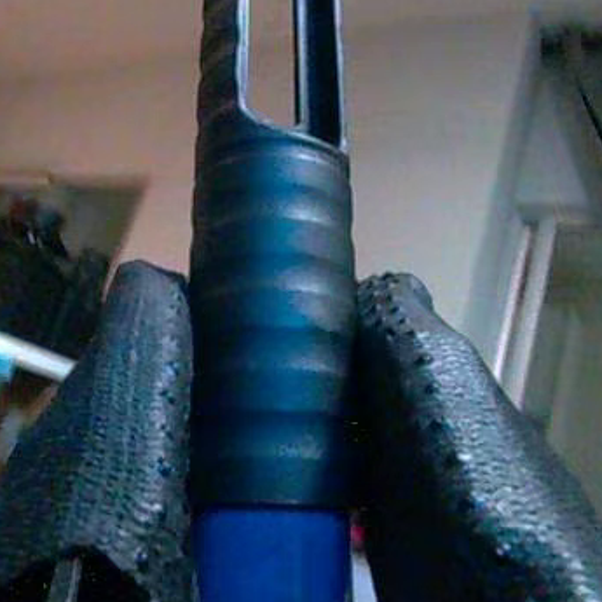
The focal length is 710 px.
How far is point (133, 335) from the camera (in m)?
0.07
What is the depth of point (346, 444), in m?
0.08
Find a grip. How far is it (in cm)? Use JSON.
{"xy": [271, 246], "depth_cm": 8.8}
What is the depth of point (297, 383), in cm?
8.1
